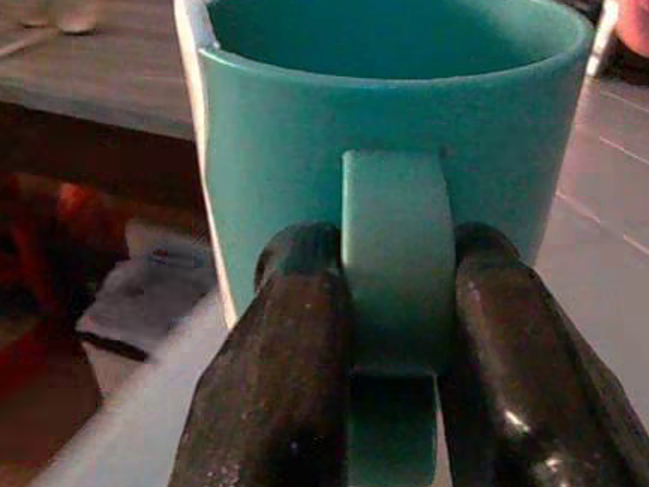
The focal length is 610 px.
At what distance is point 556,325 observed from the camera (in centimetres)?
6.7

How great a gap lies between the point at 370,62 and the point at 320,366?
0.126 metres

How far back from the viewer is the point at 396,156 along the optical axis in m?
0.090

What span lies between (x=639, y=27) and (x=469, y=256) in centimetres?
57.4

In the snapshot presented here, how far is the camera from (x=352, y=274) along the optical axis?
78mm

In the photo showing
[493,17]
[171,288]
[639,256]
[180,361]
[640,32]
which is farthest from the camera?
[171,288]

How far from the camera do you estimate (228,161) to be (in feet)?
0.354

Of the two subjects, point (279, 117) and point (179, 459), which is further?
point (279, 117)

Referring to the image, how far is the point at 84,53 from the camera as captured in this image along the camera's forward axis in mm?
538

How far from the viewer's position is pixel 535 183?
4.44 inches

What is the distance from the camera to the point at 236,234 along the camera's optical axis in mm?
118

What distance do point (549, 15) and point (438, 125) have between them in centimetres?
6.7

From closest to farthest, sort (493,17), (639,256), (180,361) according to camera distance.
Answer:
(493,17) → (180,361) → (639,256)

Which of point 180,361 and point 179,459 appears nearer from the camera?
point 179,459

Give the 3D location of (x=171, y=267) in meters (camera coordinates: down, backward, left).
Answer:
(0.041, -1.068, 0.267)

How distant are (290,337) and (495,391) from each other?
0.022m

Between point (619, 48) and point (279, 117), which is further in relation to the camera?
point (619, 48)

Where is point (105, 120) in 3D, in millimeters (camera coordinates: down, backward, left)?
(-88, -437, 157)

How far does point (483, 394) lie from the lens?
0.208 ft

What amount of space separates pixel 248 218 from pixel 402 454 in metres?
0.049

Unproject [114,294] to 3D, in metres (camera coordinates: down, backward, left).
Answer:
(0.083, -1.001, 0.343)

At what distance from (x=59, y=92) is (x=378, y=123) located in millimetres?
422

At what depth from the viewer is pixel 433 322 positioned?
7.6 cm
